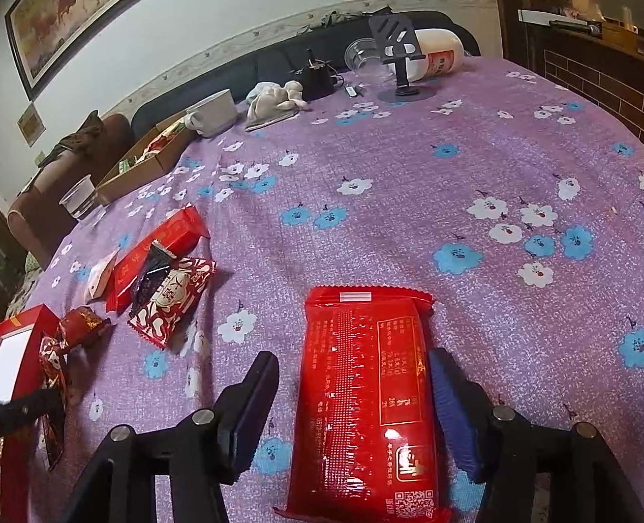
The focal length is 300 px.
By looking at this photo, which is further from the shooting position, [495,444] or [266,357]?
[266,357]

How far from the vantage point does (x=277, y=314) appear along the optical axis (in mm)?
159

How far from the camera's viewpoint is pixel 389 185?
212 mm

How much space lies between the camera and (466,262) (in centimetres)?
14.6

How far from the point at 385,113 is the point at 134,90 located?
1.84 m

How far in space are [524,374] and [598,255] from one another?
90 millimetres

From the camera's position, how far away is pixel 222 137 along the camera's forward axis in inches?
17.02

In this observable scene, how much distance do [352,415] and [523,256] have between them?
119 mm

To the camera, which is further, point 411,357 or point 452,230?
point 452,230

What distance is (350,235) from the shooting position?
18.6cm

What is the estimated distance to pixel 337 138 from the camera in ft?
0.97

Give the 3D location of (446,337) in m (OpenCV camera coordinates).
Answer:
(0.054, 0.033, 0.121)

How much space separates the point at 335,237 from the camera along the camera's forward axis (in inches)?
7.42

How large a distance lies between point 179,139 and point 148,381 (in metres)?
0.42

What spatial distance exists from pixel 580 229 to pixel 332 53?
54.21 inches

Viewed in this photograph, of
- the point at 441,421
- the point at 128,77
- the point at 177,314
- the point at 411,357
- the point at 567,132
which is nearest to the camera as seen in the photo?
the point at 441,421

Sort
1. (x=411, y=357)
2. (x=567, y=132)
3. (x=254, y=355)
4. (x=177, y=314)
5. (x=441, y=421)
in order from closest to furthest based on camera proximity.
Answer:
(x=441, y=421) → (x=411, y=357) → (x=254, y=355) → (x=177, y=314) → (x=567, y=132)

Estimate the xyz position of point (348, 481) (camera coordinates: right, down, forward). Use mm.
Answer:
(7, 74, 83)

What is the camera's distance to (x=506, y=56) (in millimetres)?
1055

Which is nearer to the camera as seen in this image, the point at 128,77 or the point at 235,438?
the point at 235,438

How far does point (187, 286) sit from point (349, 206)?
0.395 feet

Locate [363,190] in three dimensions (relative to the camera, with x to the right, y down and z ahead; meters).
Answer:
(0.030, -0.052, 0.216)

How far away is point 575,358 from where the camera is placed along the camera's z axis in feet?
0.29
